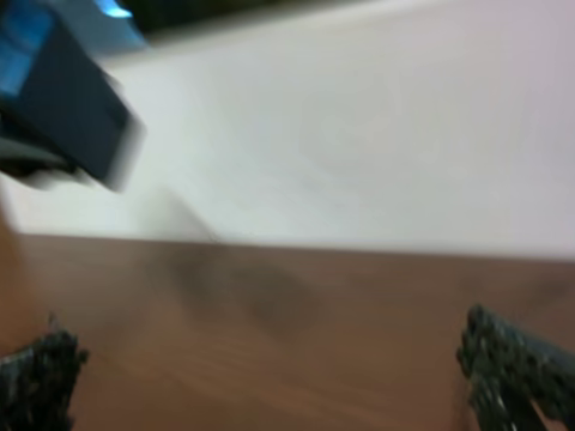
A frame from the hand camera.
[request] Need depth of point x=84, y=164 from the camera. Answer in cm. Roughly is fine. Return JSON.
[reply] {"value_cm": 30}
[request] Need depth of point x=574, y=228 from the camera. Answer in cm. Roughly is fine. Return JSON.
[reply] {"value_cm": 54}
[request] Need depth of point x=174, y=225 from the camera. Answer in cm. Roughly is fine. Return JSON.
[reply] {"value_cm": 78}
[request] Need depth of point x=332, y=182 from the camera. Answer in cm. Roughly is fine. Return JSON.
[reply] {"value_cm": 63}
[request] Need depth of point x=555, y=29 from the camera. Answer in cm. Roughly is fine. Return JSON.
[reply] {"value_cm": 48}
